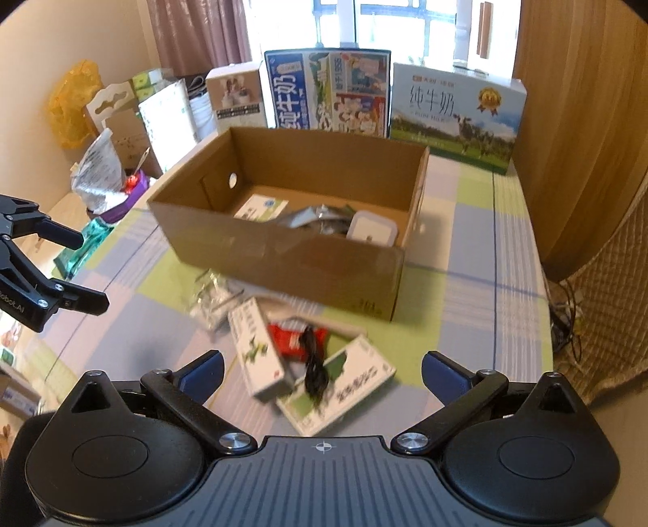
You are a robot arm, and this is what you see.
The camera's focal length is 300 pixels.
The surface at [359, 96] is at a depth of 21.3 inches.
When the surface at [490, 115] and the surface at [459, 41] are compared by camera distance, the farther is the surface at [459, 41].
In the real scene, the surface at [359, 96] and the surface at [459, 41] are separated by 41.8 inches, point to point.
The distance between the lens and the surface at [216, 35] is 43.1 inches.
